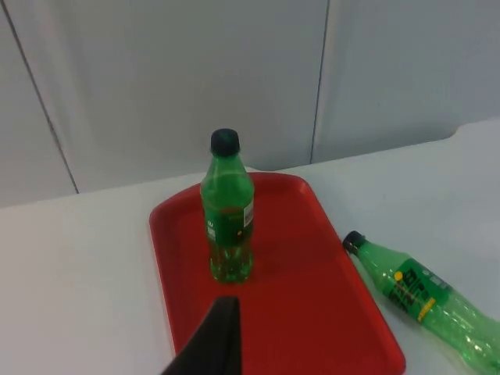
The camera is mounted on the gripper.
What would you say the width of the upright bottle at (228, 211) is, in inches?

Just about 2.3 inches.

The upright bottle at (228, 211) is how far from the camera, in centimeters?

Its depth is about 52.5 centimeters.

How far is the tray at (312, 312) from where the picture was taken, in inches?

It's about 24.1 inches away.

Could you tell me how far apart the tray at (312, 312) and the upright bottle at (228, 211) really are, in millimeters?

roughly 190 millimeters

